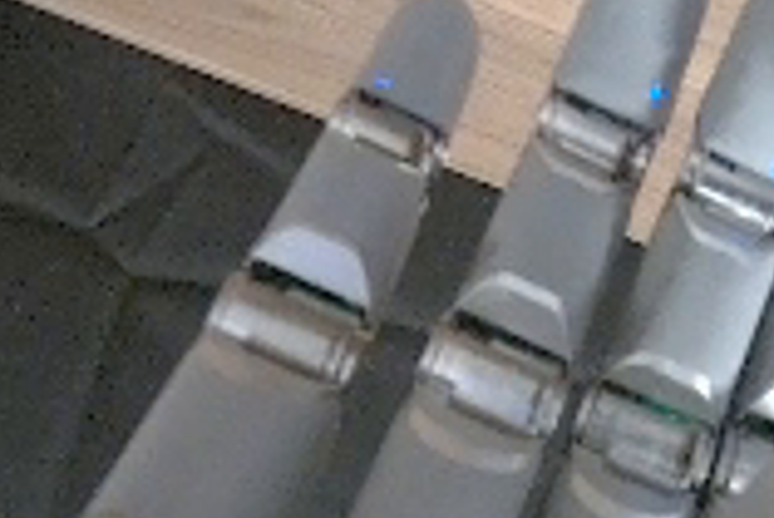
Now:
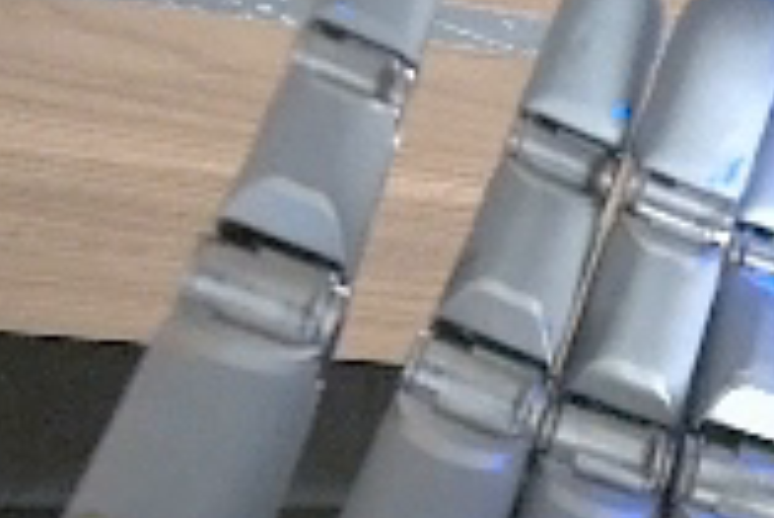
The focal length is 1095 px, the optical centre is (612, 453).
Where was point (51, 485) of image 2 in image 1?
hidden
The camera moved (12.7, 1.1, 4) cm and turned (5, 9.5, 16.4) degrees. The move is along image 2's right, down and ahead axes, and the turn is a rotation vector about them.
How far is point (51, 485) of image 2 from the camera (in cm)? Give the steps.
In image 1: hidden, so can't triangulate
Depth by eye ~ 50.2 cm
